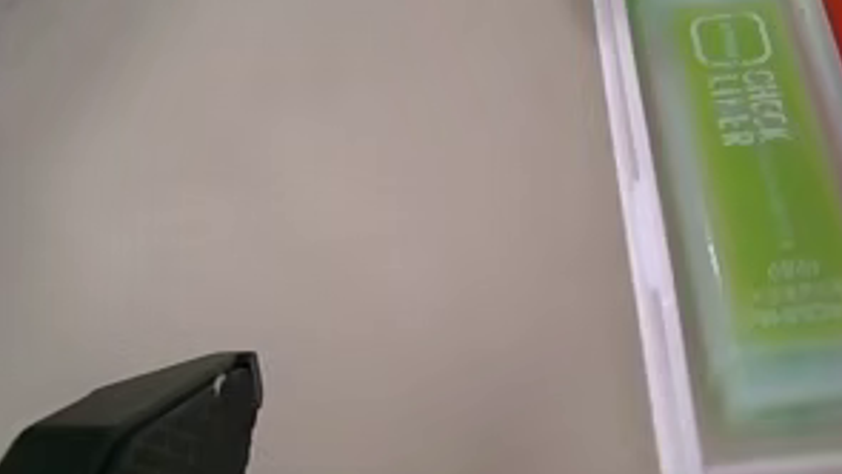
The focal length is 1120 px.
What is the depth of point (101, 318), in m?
0.189
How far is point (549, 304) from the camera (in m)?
0.188
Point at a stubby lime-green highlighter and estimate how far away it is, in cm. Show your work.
Position in the image: (777, 281)
Endpoints: (660, 151), (815, 114)
Size in pixels = √((815 − 660)² + (151 − 114)²) = 159 px
Physical size ≈ 2.6 cm
Depth = focal length × physical size ÷ size in pixels = 1120 × 2.6 ÷ 159 = 18.3 cm
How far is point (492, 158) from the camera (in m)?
0.203
